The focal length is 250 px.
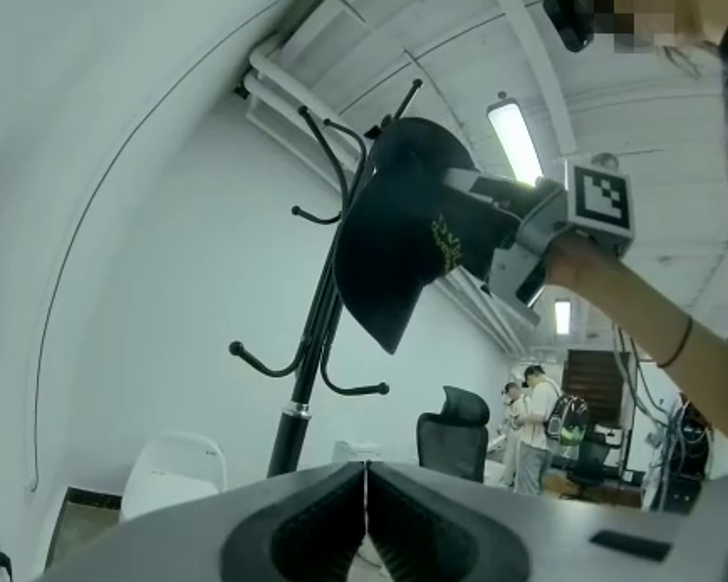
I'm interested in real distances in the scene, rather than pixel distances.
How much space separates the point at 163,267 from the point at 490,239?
1.48m

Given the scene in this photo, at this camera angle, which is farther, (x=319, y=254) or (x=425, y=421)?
(x=319, y=254)

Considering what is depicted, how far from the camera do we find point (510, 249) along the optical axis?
8.70 inches

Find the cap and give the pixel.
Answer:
(403, 232)

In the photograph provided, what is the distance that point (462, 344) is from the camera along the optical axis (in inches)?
128.27

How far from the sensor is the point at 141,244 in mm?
1072

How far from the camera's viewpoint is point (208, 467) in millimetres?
854

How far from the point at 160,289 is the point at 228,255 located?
0.43 metres

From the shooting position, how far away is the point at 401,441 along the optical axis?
7.172ft

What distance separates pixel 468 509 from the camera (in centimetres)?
5.4

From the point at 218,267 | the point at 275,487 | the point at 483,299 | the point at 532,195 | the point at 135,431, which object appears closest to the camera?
the point at 275,487

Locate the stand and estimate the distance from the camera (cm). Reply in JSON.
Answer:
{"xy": [307, 366], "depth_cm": 40.9}

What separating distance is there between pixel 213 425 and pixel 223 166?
1.58 meters

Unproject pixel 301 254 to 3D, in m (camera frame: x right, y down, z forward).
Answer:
(-0.440, -0.266, 1.769)

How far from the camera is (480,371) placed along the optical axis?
359.8 cm

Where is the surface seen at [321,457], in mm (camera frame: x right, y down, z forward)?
(-317, 1213, 1593)

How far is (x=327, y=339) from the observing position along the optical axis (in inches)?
16.95

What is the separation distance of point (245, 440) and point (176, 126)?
5.603 feet

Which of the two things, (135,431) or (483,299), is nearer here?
(135,431)
